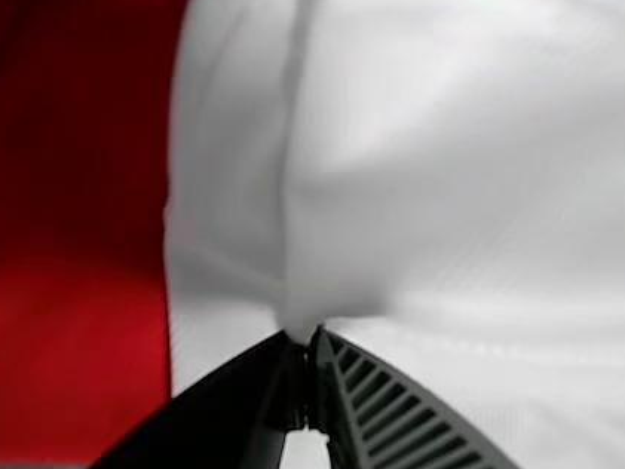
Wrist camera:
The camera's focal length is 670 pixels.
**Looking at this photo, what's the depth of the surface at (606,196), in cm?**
13.0 centimetres.

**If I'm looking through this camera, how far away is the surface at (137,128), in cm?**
12.2 centimetres.

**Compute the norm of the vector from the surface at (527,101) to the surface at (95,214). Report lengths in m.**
0.083 metres.

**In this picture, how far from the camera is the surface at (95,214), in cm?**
12.6 centimetres.

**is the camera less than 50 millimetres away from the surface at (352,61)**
Nope.

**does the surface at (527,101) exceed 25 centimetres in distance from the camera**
Nope.

